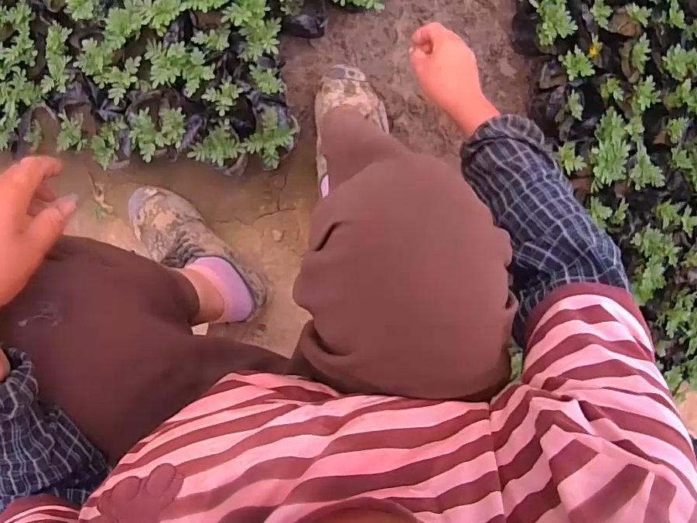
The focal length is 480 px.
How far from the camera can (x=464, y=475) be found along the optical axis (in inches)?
9.35

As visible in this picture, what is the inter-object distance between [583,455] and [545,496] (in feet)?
0.088

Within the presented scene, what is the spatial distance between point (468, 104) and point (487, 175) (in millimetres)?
86

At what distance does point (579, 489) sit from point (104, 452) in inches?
14.35

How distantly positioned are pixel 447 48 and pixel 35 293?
0.477 m

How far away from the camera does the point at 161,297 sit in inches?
18.24

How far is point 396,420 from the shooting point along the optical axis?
29.2cm

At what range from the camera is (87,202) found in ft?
2.170

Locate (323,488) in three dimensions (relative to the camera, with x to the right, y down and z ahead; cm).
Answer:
(-1.3, 12.6, 24.2)

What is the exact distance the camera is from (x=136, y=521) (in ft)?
0.729

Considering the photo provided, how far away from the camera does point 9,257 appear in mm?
259

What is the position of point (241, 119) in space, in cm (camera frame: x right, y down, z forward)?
(-14.5, -19.1, 61.6)

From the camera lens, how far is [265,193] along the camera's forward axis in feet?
2.276

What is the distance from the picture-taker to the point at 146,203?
641 millimetres

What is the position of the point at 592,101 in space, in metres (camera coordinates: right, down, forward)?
(0.392, -0.242, 0.659)

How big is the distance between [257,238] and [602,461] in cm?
59.0

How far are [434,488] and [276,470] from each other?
0.087m

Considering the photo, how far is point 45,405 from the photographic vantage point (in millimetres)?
309
